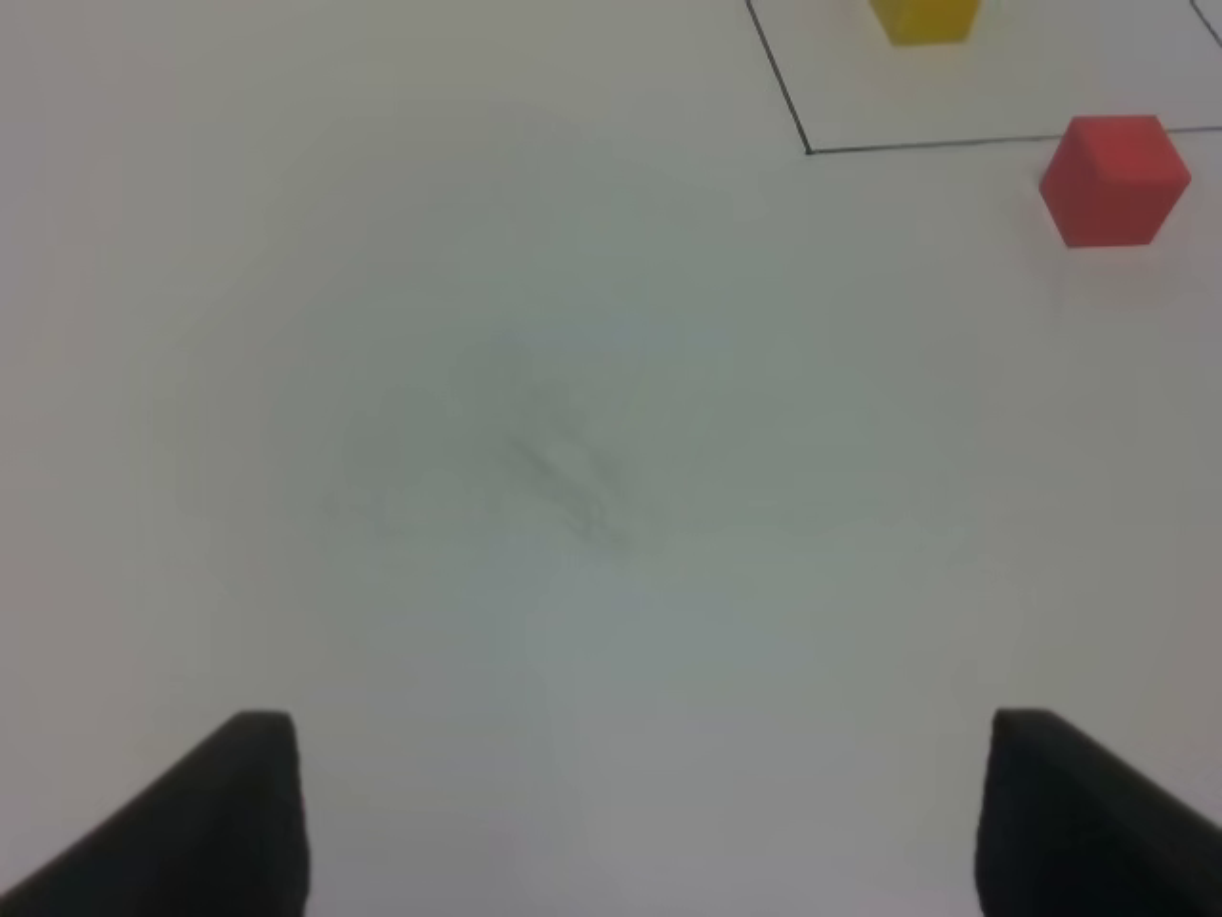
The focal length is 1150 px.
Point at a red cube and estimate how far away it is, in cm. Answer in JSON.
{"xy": [1116, 180], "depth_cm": 43.5}
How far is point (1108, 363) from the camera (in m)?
0.429
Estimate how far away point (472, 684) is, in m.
0.335
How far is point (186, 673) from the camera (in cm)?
32.9
